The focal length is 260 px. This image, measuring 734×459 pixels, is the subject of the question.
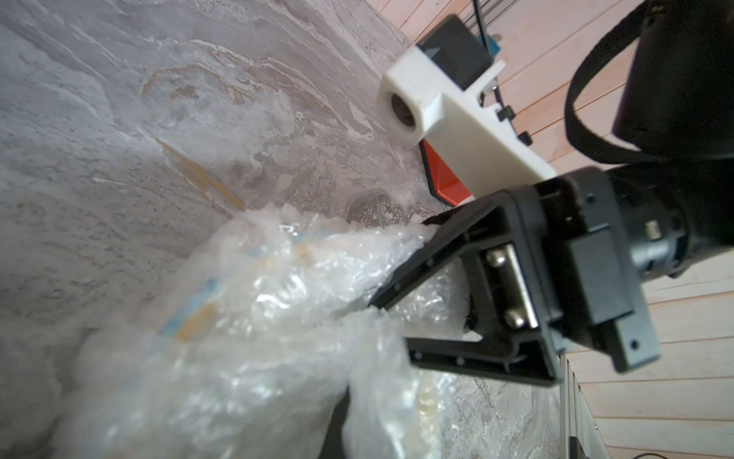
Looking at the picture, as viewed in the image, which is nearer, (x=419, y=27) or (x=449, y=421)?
(x=449, y=421)

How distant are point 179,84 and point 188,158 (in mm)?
42

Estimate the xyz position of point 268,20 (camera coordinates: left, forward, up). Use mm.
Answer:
(80, 215, 159)

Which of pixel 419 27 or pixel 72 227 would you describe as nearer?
pixel 72 227

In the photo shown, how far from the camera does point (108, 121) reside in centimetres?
11.1

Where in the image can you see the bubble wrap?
(257, 340)

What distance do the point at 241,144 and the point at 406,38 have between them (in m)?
0.481

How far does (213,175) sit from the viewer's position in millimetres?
137

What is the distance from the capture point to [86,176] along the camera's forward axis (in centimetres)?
9.9

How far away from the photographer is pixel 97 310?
0.089m

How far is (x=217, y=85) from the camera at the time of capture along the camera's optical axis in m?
0.157

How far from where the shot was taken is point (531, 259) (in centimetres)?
9.3

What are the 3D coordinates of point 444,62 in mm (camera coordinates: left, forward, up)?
(-31, 107, 63)

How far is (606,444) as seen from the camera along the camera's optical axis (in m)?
0.571

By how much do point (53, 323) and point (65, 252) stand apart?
0.88 inches

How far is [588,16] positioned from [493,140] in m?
0.618

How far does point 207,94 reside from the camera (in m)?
0.150

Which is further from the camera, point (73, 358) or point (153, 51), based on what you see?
point (153, 51)
